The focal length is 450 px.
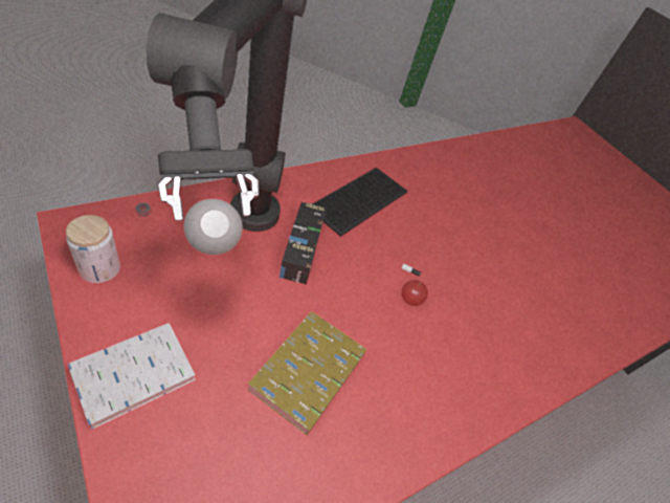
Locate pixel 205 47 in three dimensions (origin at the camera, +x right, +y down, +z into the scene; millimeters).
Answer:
(-181, -286, 636)

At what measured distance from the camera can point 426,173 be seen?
146.0 centimetres

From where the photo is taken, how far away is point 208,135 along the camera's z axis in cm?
65.3

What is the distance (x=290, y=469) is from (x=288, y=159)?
1912mm

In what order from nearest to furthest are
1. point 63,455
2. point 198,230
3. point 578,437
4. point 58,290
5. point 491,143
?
point 198,230 < point 58,290 < point 63,455 < point 491,143 < point 578,437

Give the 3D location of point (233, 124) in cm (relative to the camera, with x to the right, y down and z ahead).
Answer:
(-58.0, -73.0, 260.2)

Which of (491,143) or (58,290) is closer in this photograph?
(58,290)

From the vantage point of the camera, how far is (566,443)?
1.736 meters

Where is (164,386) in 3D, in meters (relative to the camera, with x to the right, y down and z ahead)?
(-0.317, 0.250, 0.843)

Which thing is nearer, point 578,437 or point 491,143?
point 491,143

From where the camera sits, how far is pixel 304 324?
3.207 feet

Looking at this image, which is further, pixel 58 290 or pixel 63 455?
pixel 63 455

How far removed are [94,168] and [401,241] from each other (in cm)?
166.7

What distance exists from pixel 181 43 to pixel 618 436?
2.050 meters

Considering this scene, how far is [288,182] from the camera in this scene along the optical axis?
130.2cm

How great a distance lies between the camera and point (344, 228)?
120.8 centimetres

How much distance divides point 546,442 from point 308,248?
1312 millimetres

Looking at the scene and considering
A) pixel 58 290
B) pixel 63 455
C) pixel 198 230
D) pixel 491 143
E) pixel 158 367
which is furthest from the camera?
pixel 491 143

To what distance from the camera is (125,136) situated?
2.354 meters

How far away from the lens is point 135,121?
245.0 centimetres

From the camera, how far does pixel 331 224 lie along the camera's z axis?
1.208m

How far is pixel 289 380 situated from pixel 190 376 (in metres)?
0.189

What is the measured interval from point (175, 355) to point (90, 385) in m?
0.151
